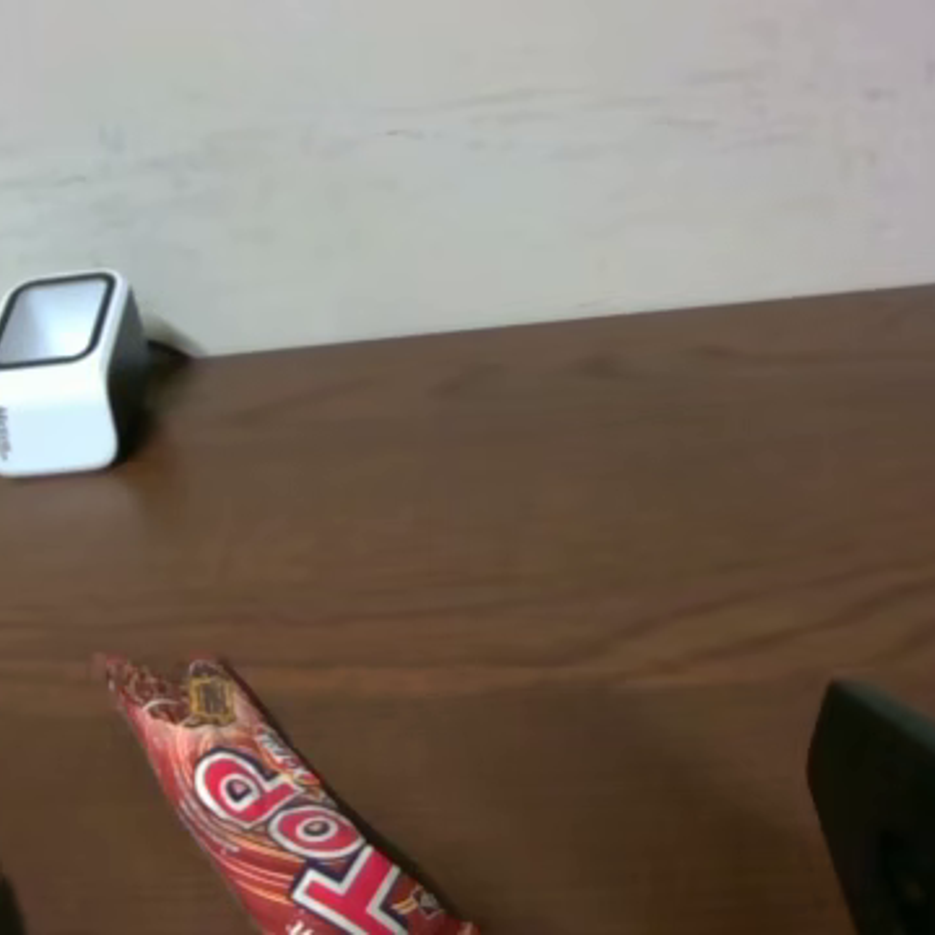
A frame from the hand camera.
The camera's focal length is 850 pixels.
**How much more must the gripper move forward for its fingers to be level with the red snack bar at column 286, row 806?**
120mm

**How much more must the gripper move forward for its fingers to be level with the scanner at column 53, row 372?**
376mm

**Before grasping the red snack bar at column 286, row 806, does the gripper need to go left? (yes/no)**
Yes

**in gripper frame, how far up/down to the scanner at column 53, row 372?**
78mm down

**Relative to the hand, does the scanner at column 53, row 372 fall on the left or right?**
Left

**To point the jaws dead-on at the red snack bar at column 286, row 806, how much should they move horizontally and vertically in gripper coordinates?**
26mm left; 132mm down

